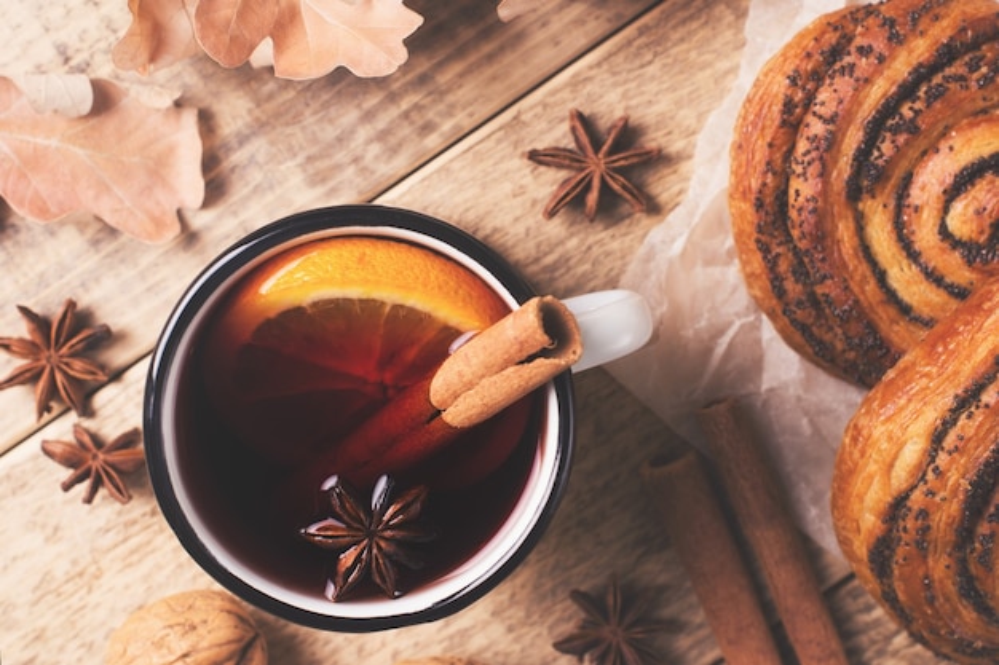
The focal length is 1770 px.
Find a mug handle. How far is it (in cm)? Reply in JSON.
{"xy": [610, 324], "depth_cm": 33.6}
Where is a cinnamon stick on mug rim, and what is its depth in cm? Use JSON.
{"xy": [463, 391], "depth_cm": 34.3}
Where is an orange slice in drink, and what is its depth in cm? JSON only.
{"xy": [334, 338], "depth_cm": 35.4}
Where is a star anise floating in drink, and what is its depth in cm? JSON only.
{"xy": [371, 535], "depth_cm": 35.5}
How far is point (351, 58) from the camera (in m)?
0.386
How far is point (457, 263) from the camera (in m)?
0.353
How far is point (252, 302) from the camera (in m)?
0.351
